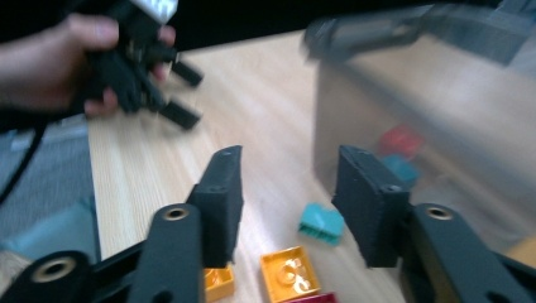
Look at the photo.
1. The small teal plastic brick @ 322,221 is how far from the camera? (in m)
around 0.206 m
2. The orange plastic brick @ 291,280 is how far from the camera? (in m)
around 0.178 m
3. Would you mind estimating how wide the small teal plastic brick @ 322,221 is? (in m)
around 0.031 m
